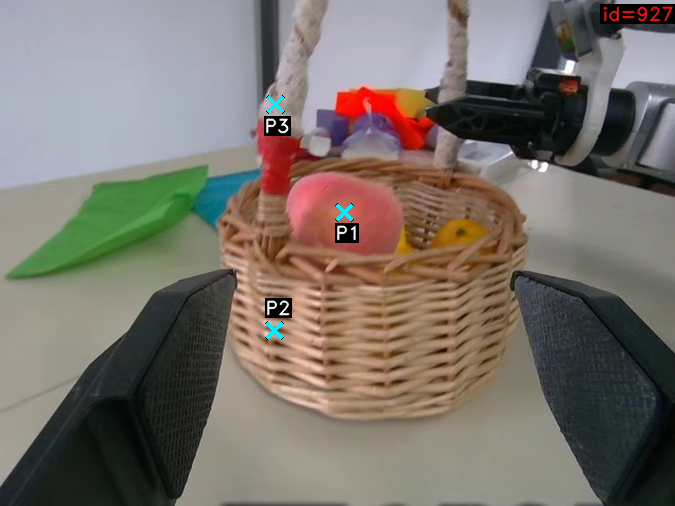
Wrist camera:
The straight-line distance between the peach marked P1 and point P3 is 0.064 metres.
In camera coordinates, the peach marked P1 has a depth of 0.217 metres.
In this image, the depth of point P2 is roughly 0.223 metres.
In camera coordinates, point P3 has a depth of 0.180 metres.
